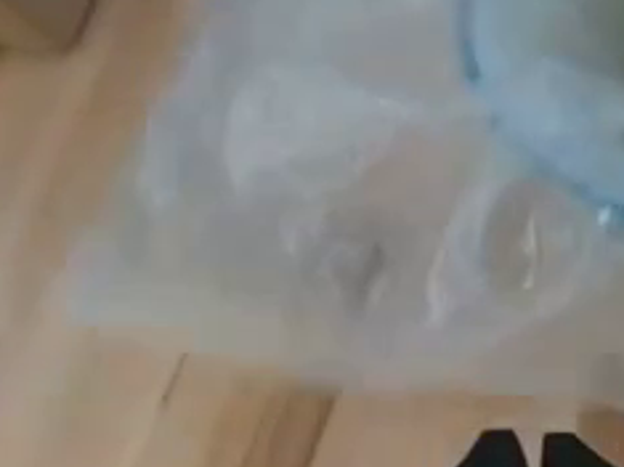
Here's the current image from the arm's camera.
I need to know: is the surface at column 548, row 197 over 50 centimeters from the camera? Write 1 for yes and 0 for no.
0
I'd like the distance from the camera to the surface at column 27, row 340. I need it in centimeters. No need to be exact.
Close to 31 centimeters.
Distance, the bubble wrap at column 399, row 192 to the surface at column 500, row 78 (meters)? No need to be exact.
About 0.05 meters, straight-line.
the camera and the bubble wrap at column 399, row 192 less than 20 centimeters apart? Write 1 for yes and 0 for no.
0
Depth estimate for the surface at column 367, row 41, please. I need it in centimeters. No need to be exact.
Depth: 29 centimeters.
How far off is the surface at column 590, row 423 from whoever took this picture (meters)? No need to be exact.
It's 0.20 meters away.
